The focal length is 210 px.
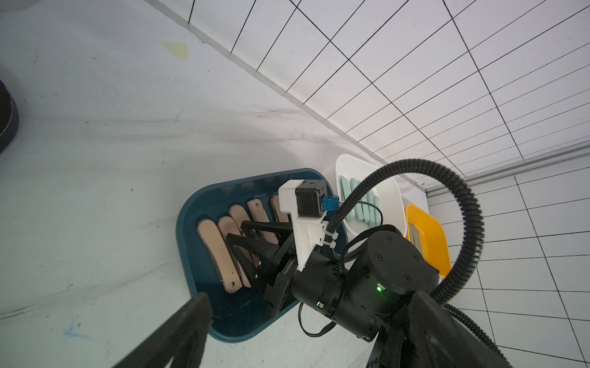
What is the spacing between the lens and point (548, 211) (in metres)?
0.622

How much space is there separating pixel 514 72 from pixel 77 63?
72.9 centimetres

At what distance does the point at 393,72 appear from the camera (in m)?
0.443

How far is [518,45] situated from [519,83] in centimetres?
9.9

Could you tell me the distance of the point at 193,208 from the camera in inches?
9.17

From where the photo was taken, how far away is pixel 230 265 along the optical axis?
0.907 feet

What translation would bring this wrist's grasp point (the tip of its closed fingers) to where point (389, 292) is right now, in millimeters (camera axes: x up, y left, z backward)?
(-33, -69, -76)

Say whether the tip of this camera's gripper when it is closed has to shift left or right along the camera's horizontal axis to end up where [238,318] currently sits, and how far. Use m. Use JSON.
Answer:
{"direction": "left", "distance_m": 0.087}

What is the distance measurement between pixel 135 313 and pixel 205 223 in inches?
4.20

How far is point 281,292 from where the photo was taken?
21.8 cm

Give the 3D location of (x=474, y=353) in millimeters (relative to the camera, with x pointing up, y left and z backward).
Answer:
(-47, -50, -61)

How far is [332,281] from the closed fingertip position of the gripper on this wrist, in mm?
148

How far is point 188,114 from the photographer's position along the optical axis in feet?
1.028

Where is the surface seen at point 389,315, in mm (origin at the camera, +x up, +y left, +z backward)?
(-111, -76, -189)

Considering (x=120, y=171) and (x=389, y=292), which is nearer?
(x=389, y=292)

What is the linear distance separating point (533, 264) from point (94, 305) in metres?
0.979

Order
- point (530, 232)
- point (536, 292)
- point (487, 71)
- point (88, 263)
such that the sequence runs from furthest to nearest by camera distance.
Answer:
point (530, 232) → point (536, 292) → point (487, 71) → point (88, 263)

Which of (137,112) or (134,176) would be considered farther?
(137,112)

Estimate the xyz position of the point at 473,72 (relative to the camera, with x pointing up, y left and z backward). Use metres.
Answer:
(0.222, -0.351, -0.434)

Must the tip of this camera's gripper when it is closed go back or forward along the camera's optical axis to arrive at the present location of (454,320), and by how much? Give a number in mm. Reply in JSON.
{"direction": "back", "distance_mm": 20}

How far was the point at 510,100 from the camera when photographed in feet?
1.602

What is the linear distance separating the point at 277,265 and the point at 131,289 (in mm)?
156

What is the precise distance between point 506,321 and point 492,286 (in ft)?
0.301

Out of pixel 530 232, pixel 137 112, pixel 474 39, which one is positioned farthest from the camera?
pixel 530 232

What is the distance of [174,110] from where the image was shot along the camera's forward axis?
300 millimetres

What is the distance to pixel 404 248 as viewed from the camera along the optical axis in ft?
0.648

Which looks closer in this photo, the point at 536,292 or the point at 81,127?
the point at 81,127
